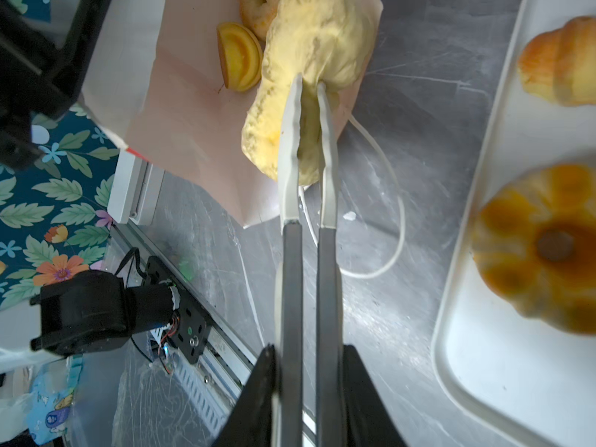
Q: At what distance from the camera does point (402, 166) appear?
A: about 22.1 cm
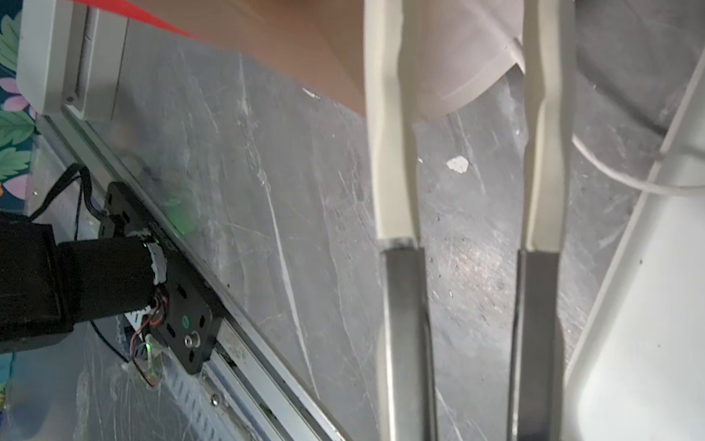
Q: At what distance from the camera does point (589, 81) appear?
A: about 17.7 cm
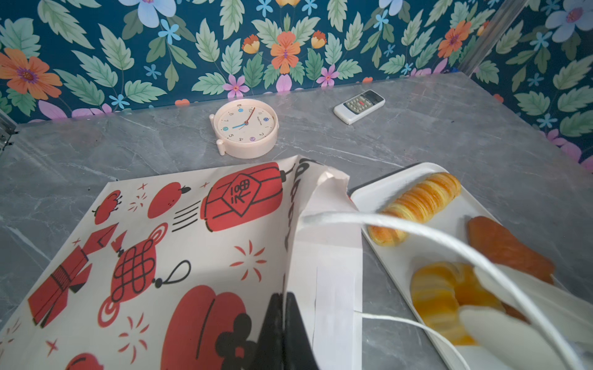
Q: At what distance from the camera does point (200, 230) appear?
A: about 16.9 cm
